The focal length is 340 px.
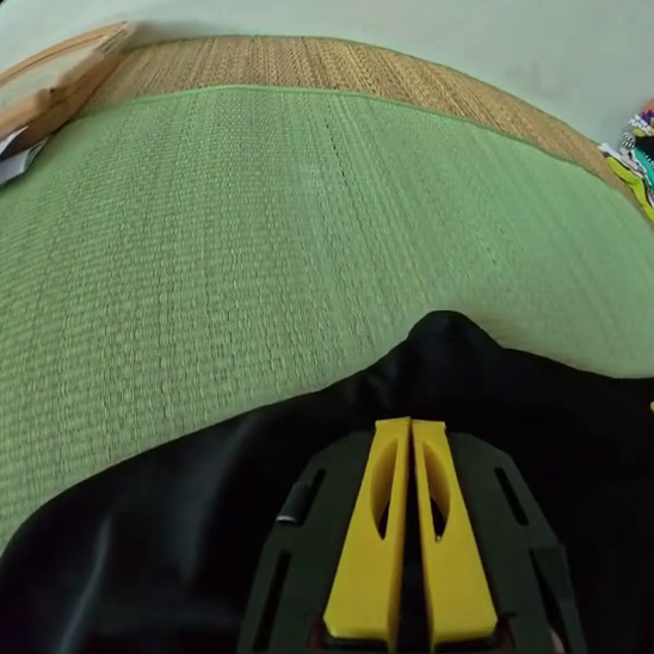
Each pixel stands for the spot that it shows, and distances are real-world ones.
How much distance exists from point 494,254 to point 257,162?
0.561 ft

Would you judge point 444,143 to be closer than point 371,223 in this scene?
No

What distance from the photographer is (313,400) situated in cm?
14.0

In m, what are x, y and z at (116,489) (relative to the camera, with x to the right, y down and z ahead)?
(-0.082, 0.052, 0.105)

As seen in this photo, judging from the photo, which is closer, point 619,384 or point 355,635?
point 355,635

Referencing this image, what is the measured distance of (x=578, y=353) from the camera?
18.9 cm

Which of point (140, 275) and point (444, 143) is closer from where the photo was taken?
point (140, 275)

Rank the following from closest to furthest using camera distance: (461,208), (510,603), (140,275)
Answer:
(510,603) < (140,275) < (461,208)

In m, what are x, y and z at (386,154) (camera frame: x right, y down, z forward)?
(0.038, -0.138, 0.255)

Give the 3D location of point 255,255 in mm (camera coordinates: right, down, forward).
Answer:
(-37, -38, 179)

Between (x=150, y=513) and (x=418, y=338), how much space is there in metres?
0.137

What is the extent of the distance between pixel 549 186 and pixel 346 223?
267 millimetres

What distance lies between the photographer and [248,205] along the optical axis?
0.198 m

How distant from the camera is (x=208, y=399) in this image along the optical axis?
0.137 meters

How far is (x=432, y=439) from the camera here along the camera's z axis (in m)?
0.100

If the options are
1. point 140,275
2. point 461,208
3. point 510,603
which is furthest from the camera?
point 461,208

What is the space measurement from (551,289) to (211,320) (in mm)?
225

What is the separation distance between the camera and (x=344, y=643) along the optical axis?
0.149ft

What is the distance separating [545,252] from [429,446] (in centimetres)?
22.9

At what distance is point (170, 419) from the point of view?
130 millimetres

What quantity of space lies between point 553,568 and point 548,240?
11.02 inches

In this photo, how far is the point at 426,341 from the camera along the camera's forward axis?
0.156m

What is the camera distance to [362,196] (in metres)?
0.220
